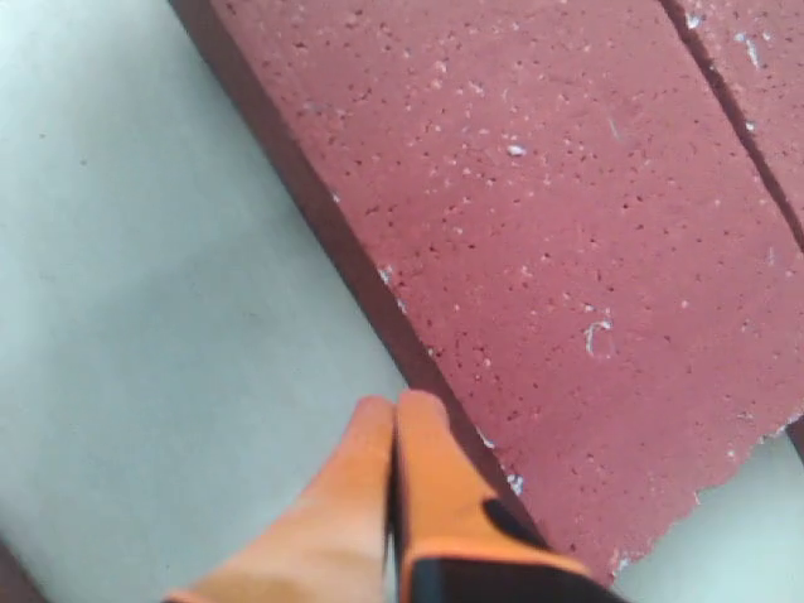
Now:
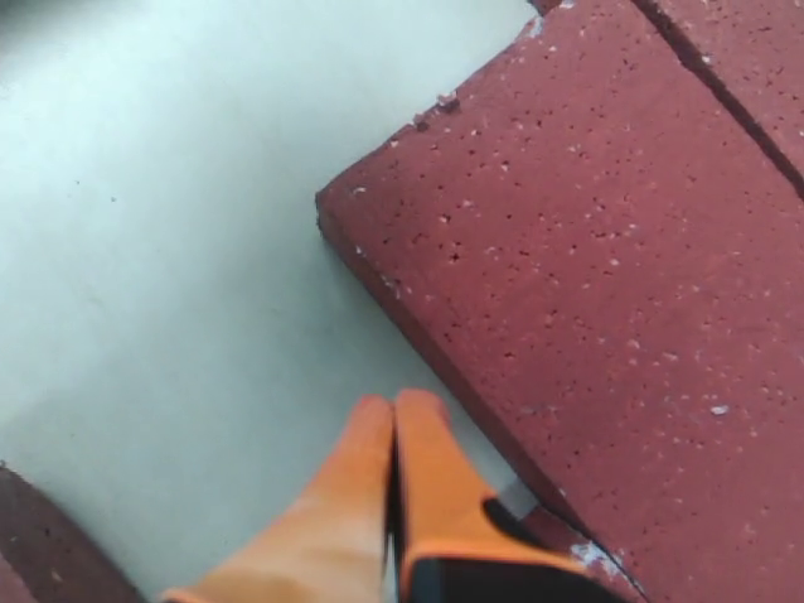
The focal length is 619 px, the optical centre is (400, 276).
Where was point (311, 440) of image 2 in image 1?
[278, 458]
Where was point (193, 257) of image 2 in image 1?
[172, 239]
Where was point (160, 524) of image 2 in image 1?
[96, 534]
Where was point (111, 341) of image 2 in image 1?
[64, 320]
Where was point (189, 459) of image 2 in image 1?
[138, 465]
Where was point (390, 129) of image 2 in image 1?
hidden
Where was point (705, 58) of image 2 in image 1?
[747, 123]
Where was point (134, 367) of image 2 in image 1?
[87, 354]
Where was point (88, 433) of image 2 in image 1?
[24, 423]
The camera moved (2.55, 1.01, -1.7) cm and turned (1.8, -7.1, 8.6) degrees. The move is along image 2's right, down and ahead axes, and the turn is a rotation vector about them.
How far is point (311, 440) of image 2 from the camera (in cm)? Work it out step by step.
In image 1: (278, 458)
Lens distortion: small
Without the rotation = (278, 458) rotated by (-1.8, 7.1, -8.6) degrees = (385, 487)
Disparity in x = 385 − 311 = 74 px
Pixels from centre = 385 − 400 = -15 px
Depth = (focal length × move right − pixels from centre × move ahead) / disparity = (619 × 2.55 − (-15) × (-1.7)) / 74 = (1578.45 − 25.5) / 74 = 1552.95 / 74 = 21.0 cm
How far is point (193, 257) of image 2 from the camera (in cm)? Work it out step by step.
In image 1: (172, 239)
Lens distortion: small
Without the rotation = (172, 239) rotated by (-1.8, 7.1, -8.6) degrees = (254, 287)
Disparity in x = 254 − 193 = 61 px
Pixels from centre = 254 − 400 = -146 px
Depth = (focal length × move right − pixels from centre × move ahead) / disparity = (619 × 2.55 − (-146) × (-1.7)) / 61 = (1578.45 − 248.2) / 61 = 1330.25 / 61 = 21.8 cm
